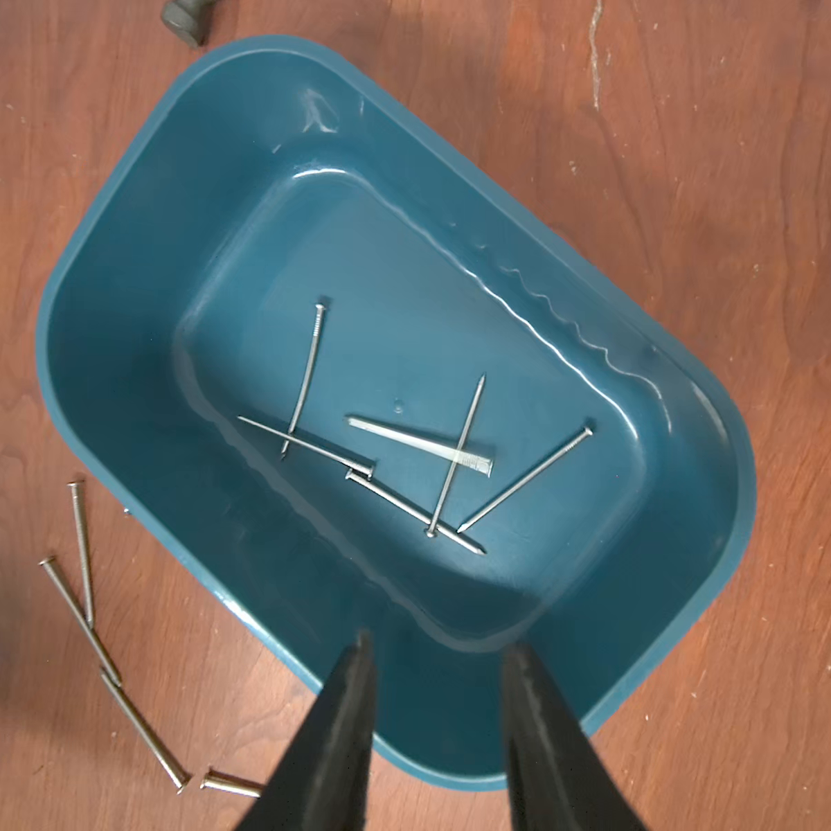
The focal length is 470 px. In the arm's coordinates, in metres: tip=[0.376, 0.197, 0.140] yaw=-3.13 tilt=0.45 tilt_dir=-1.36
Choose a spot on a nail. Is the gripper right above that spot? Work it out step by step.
Nail: at (50, 561)
Spot straight below the gripper: (472, 518)
Error right in the image: about -0.223 m
Error up in the image: about -0.028 m
Image right, in the arm's axes = (cos(yaw), sin(yaw)) = (cos(-3.13), sin(-3.13)) = (-1.000, -0.012)
Image up, in the arm's axes = (-sin(yaw), cos(yaw)) = (0.012, -1.000)
Move = error right * image right + error up * image up = -0.223 * (-1.000, -0.012) + (-0.028) * (0.012, -1.000) = (0.223, 0.031) m
New position = tip + move = (0.376, 0.197) + (0.223, 0.031) = (0.599, 0.228) m
Length of the move = sqrt(0.223^2 + 0.031^2) = 0.225 m
Lined up (within 0.02 m)? 0.225 >= 0.02, so no
